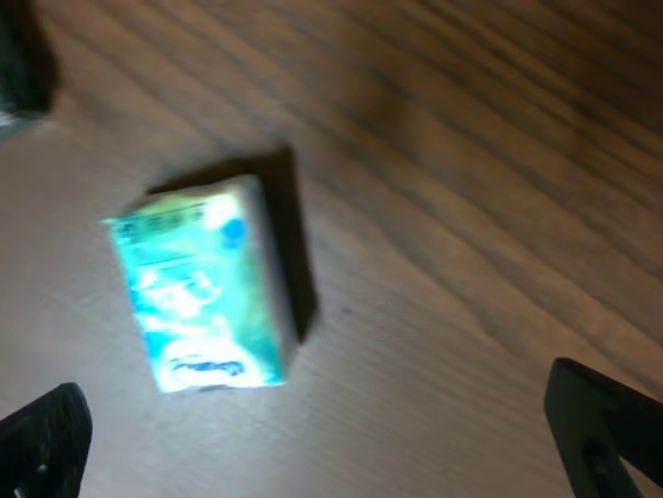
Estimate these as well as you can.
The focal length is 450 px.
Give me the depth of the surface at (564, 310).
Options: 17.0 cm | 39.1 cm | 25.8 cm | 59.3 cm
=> 17.0 cm
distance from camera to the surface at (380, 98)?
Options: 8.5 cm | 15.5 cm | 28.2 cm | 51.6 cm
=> 15.5 cm
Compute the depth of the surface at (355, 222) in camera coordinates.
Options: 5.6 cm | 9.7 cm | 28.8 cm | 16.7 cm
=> 16.7 cm
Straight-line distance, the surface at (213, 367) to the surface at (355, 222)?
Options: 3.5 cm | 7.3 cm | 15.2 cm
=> 7.3 cm
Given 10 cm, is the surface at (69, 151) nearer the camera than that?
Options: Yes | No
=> No
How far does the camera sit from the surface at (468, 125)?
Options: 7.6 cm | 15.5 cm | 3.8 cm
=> 15.5 cm
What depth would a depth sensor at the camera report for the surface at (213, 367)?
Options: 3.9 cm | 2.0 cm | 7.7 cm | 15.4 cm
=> 15.4 cm
